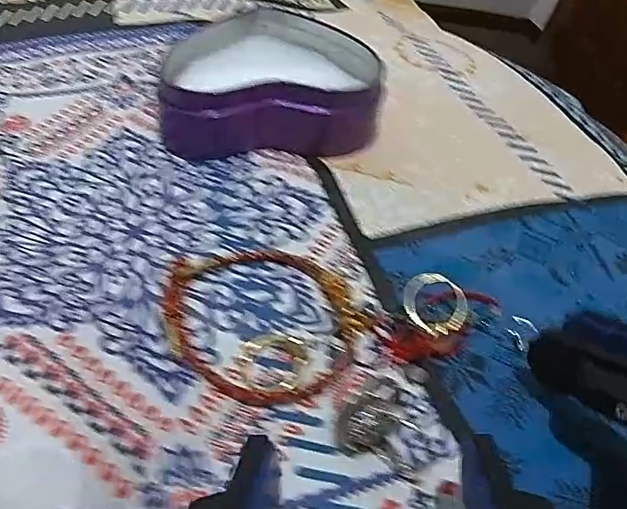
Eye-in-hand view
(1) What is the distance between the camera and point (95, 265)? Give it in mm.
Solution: 176 millimeters
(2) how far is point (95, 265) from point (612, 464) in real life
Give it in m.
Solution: 0.179 meters
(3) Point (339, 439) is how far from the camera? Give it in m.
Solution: 0.144 meters
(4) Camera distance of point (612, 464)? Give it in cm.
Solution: 13.8 centimeters
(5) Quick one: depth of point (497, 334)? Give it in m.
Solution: 0.175 meters
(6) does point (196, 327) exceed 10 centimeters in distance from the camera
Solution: yes
